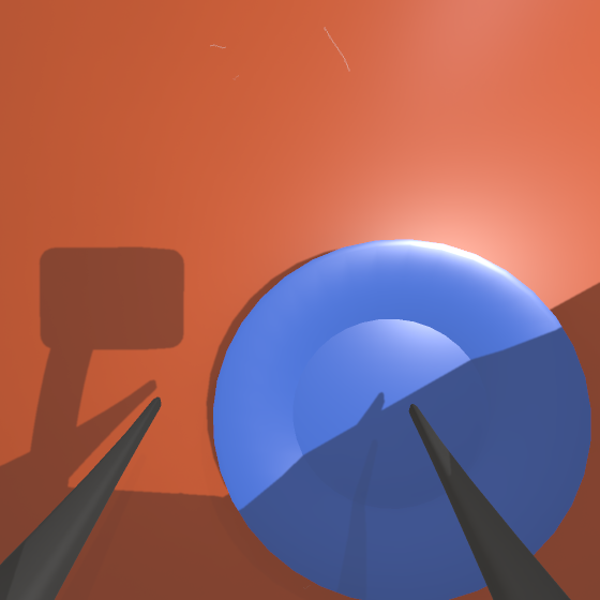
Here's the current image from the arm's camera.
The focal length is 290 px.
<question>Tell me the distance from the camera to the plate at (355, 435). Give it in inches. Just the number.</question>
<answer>5.9</answer>
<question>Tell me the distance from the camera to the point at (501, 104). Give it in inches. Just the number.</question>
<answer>5.6</answer>
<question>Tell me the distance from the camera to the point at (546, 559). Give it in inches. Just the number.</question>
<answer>5.9</answer>
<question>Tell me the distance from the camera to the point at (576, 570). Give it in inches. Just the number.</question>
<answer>5.9</answer>
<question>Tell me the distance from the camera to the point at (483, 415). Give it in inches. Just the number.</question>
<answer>5.7</answer>
